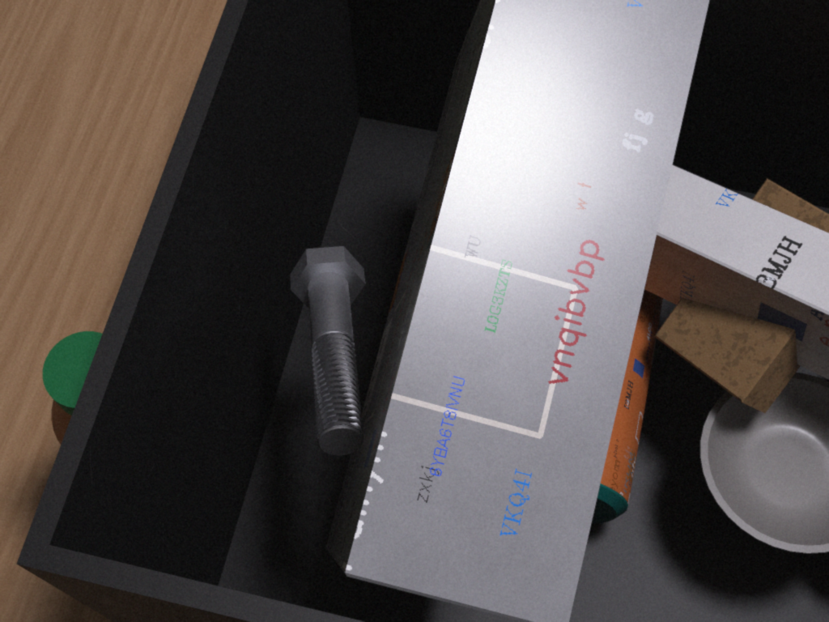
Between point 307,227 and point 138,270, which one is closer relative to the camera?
point 138,270

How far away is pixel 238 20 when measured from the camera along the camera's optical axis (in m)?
0.383

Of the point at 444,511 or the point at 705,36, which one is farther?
the point at 705,36

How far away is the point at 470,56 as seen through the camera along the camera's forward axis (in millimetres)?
382

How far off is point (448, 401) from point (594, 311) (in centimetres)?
4.8

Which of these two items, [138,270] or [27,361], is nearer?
[138,270]

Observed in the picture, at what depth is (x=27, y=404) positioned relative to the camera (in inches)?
22.18

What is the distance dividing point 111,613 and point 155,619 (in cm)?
2.6

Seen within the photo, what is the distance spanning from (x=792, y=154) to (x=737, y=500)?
183 millimetres

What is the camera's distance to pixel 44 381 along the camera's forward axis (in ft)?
1.370

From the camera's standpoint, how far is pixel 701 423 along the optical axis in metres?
0.551

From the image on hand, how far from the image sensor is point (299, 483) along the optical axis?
21.34 inches

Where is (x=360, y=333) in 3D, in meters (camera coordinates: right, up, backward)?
(-0.027, -0.011, -0.572)

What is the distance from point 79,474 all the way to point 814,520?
30.3cm

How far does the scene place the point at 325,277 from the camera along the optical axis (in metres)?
0.436

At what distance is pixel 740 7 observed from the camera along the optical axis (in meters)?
0.476

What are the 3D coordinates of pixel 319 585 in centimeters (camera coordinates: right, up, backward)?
(-4.3, -12.4, -52.3)
